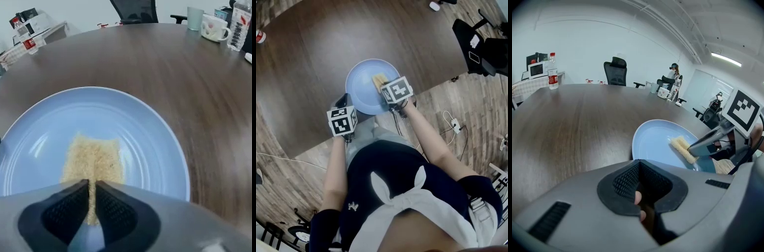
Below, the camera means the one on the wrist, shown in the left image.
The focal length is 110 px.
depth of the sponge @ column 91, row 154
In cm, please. I'd estimate 12.4cm.
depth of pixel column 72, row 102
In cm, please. I'd estimate 16.8cm.
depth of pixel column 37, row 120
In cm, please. I'd estimate 14.8cm.
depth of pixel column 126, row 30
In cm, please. I'd estimate 42.9cm.
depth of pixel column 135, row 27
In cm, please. I'd estimate 45.4cm.
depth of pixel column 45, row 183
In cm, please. I'd estimate 11.1cm.
